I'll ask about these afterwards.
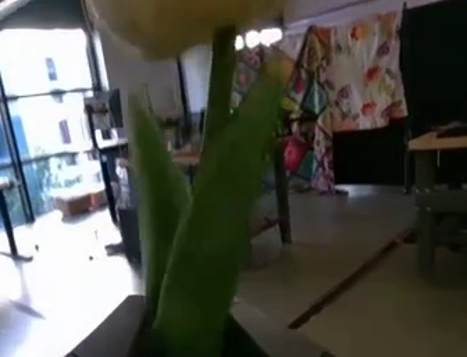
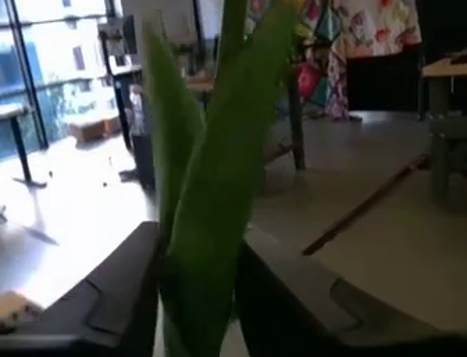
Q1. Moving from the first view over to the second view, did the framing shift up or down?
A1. Down

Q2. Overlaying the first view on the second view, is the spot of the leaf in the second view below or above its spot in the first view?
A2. Above

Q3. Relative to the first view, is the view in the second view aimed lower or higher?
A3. Lower

